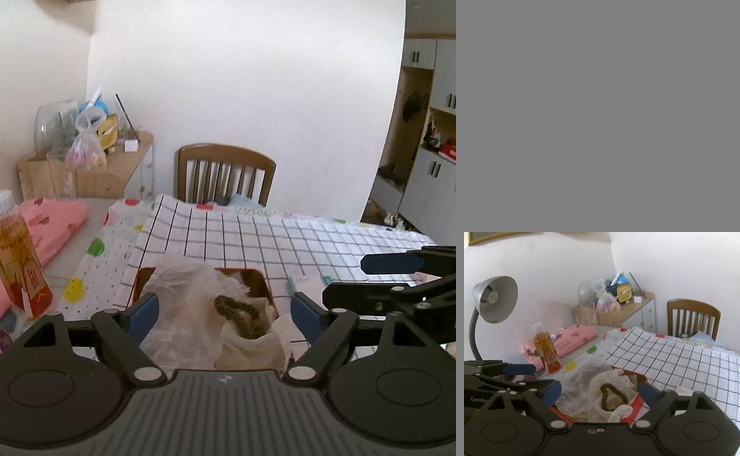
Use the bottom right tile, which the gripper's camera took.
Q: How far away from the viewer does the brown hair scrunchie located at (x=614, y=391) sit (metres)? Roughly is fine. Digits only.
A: 0.30
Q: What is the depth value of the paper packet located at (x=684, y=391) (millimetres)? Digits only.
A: 299
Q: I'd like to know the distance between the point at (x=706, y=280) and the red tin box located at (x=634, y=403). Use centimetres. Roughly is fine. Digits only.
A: 107
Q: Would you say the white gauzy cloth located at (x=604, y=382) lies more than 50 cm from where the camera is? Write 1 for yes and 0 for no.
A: 0
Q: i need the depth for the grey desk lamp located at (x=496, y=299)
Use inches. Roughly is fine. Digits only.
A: 13
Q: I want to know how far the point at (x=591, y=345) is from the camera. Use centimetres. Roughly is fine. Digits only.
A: 63
